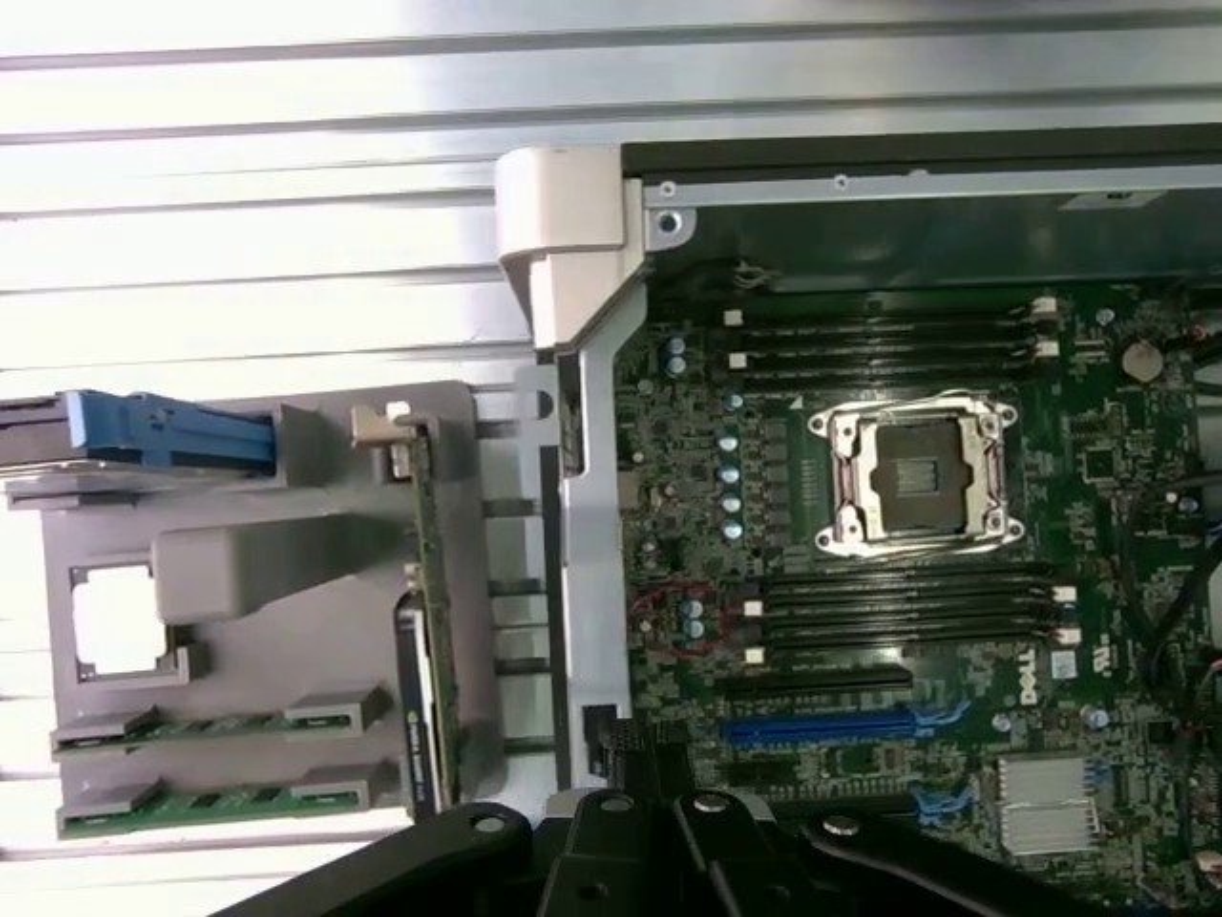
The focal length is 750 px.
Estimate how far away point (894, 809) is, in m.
0.36
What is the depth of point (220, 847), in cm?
37.3
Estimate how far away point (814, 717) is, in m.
0.36
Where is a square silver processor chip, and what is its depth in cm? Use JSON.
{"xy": [919, 482], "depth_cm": 35.9}
